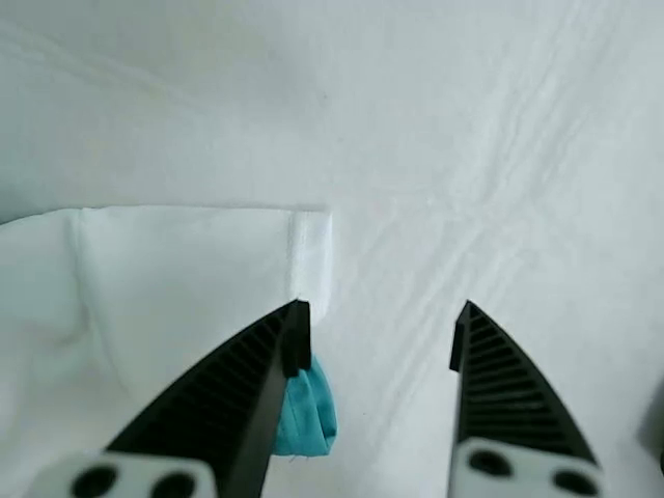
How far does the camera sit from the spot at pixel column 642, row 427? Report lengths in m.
0.233 meters or so.

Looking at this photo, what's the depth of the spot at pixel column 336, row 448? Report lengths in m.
It's about 0.239 meters away.

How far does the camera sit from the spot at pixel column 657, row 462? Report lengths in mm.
Somewhere near 239 millimeters.

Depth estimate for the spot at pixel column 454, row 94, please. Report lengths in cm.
18.9 centimeters.

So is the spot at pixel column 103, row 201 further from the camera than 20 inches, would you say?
No.

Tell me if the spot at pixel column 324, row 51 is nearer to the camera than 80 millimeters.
No.

